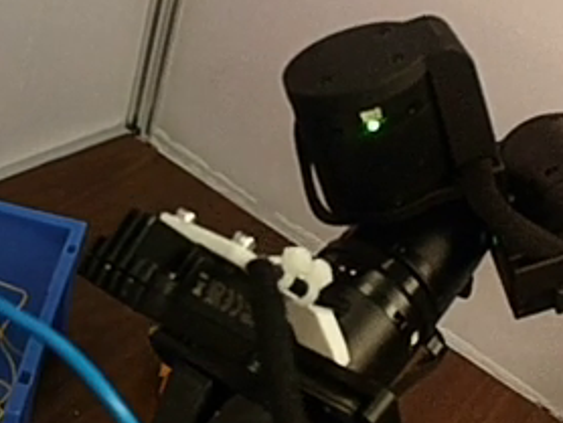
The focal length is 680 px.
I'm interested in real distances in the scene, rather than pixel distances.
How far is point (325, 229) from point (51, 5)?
42.4 cm

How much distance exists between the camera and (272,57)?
2.644ft

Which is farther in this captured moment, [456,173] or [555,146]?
[555,146]

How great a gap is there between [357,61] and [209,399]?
132 millimetres

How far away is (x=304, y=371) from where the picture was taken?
0.225 meters

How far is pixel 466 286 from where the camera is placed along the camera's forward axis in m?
0.301

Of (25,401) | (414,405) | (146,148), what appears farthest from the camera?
(146,148)

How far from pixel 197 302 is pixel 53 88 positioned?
0.667 m

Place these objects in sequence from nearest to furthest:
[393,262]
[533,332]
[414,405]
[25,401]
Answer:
[393,262], [25,401], [414,405], [533,332]

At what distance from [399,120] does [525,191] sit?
0.247 feet

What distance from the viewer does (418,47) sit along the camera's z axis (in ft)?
0.782

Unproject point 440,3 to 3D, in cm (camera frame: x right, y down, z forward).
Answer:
(16.9, -21.0, 67.2)

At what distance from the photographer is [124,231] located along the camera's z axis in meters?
0.183

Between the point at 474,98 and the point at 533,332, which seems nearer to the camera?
the point at 474,98

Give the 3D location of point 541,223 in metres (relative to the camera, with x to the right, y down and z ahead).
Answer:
(0.102, 0.006, 0.256)

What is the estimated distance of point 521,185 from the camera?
0.898 feet

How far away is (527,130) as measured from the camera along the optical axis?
0.978 ft

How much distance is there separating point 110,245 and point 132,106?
2.543ft

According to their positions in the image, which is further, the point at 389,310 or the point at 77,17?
the point at 77,17

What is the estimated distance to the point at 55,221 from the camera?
0.536 meters

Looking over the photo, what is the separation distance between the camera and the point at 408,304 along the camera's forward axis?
256 mm

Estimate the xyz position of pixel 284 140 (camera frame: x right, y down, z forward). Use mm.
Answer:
(4, -87, 840)

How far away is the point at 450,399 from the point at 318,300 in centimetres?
47.3
